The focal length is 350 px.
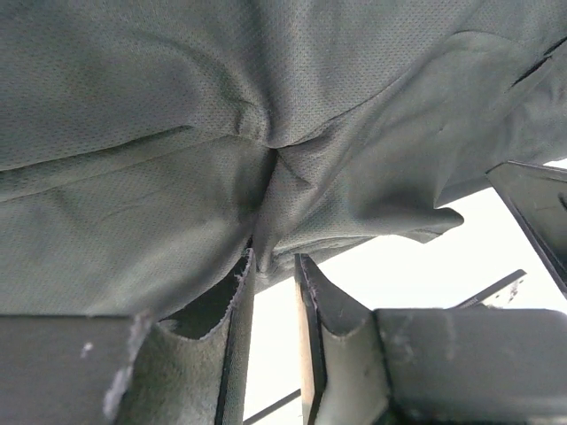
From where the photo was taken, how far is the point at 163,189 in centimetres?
13.9

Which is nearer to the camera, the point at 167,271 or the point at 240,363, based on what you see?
the point at 240,363

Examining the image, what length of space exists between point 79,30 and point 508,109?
0.715ft

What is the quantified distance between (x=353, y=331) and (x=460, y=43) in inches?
6.48

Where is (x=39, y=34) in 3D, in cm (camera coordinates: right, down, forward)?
(-6.6, -4.8, 9.3)

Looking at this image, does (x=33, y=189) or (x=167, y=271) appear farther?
(x=167, y=271)

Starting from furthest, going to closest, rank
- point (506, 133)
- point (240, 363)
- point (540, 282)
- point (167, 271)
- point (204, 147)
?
point (540, 282) > point (506, 133) > point (167, 271) > point (204, 147) > point (240, 363)

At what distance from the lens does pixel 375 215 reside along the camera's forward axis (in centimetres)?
18.9

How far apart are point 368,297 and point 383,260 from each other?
4.2 centimetres

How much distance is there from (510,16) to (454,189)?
0.11 meters

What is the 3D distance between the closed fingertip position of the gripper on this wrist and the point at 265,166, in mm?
40

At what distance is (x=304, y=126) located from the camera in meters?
0.13

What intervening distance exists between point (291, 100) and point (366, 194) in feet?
0.26

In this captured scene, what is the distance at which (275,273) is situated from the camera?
191 mm

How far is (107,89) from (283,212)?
83 millimetres

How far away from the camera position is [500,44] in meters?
0.17

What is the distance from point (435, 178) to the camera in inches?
8.35

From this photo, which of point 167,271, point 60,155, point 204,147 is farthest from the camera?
point 167,271

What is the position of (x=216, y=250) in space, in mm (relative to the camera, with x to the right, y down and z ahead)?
(-33, 18, 172)

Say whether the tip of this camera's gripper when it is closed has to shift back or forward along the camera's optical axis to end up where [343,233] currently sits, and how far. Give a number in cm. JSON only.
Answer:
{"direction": "forward", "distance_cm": 3.4}

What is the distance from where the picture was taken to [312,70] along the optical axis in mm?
125

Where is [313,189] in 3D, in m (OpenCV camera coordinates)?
(0.013, -0.011, 0.153)

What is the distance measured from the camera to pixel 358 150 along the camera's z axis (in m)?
0.17

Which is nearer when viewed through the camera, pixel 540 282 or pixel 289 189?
pixel 289 189

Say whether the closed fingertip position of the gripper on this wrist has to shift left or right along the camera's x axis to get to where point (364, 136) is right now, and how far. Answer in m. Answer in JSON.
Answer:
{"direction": "right", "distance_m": 0.041}

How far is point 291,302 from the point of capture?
239 mm

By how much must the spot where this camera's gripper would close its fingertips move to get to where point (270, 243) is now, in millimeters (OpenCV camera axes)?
(-3, -4, 16)
